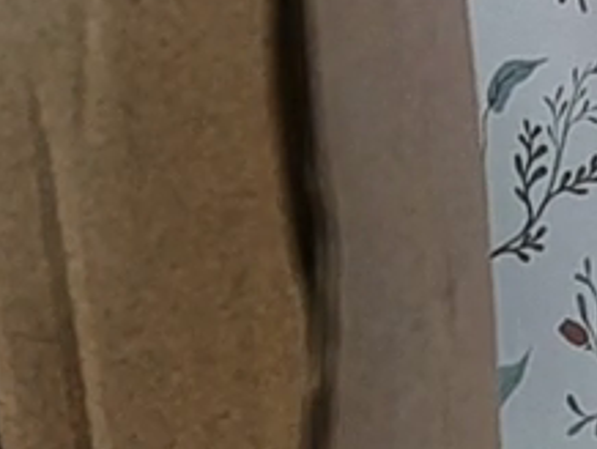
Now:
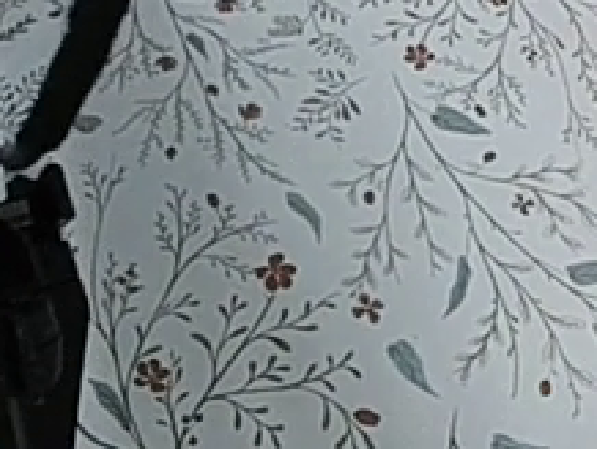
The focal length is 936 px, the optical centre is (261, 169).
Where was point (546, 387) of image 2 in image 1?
out of view
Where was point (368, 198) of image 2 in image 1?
out of view
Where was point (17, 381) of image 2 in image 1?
moved
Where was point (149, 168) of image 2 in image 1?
out of view
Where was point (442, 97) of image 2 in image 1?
out of view
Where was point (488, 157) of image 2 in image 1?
out of view
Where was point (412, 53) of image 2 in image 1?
out of view
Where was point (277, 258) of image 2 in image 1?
out of view
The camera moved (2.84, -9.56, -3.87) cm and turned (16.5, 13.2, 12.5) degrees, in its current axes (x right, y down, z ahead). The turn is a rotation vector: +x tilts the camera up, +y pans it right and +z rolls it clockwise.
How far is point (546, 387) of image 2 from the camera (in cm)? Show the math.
In image 1: out of view, so can't triangulate
Depth by eye ≈ 40.7 cm
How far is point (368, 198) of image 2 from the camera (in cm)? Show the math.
In image 1: out of view, so can't triangulate
Depth by eye ≈ 46.5 cm
